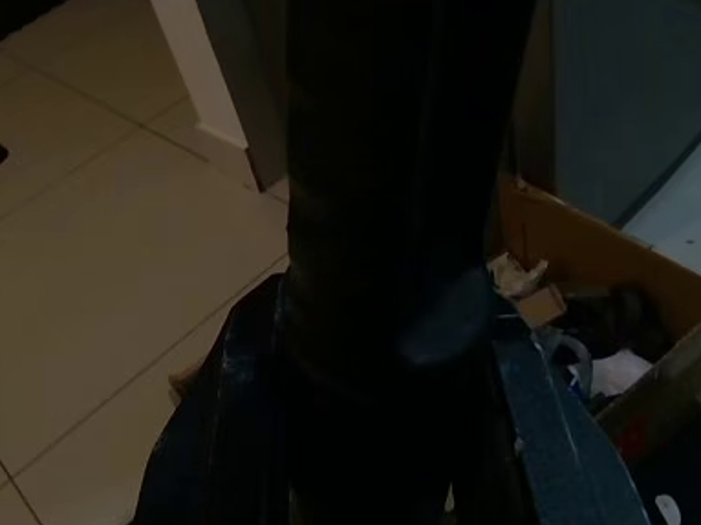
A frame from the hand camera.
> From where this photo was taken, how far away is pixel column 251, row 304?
88 mm.
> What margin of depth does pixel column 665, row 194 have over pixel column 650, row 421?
329 mm.
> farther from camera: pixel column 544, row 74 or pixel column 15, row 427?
Pixel column 15, row 427.
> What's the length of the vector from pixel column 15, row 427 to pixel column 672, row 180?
971 mm.
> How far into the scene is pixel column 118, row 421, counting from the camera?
925 mm.
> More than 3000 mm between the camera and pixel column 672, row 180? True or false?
False.
